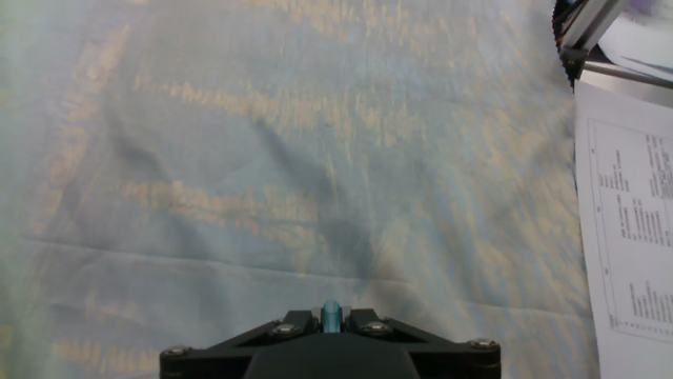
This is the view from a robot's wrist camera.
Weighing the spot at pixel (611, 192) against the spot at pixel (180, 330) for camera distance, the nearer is the spot at pixel (180, 330).
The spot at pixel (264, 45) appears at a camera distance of 19.3 inches.
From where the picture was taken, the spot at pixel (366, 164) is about 17.2 inches away.
